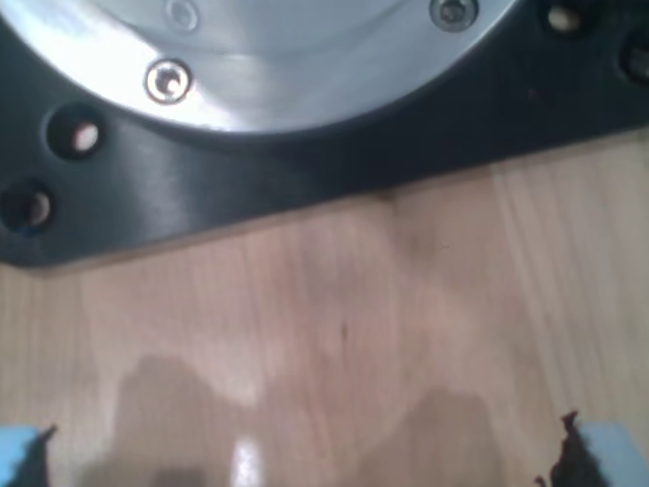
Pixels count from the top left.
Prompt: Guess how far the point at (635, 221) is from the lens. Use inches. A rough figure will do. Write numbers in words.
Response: seven inches

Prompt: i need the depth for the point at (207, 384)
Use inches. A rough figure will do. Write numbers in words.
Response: seven inches

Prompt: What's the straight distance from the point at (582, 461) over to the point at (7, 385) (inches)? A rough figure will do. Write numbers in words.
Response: four inches

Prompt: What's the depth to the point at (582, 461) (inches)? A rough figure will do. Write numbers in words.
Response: five inches

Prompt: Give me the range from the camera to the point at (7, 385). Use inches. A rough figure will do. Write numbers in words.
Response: seven inches

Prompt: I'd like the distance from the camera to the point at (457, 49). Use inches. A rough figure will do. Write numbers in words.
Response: six inches

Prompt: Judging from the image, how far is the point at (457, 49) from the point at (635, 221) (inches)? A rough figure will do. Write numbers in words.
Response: two inches

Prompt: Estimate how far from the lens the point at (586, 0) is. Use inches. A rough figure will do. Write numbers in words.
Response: six inches

